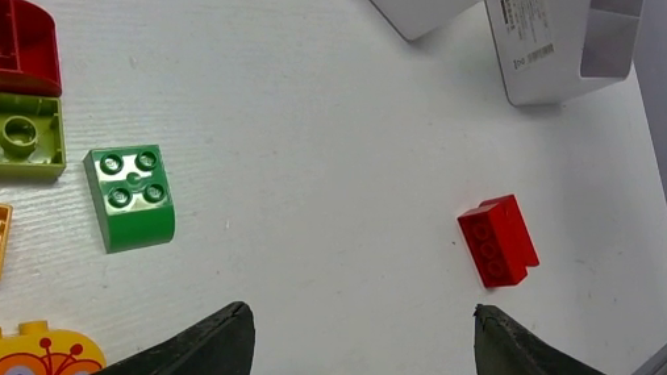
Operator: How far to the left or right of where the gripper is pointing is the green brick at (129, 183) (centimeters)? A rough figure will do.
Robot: left 12 centimeters
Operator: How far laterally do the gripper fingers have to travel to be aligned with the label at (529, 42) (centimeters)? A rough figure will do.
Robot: right 13 centimeters
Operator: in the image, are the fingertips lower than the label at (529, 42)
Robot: yes
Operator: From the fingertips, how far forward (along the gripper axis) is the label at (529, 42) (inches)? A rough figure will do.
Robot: 14 inches
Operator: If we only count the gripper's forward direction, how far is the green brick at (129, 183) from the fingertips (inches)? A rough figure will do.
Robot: 4 inches
